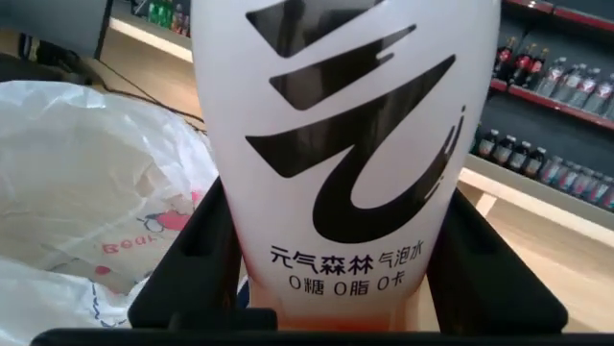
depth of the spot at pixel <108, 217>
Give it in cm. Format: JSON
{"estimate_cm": 36.5}
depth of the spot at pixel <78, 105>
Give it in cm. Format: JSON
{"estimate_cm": 33.3}
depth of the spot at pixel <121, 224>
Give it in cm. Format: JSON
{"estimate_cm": 36.3}
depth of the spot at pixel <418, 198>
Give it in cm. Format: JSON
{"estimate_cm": 7.2}
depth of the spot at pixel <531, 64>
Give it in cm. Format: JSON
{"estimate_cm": 150.5}
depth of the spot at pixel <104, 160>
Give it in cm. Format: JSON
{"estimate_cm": 39.2}
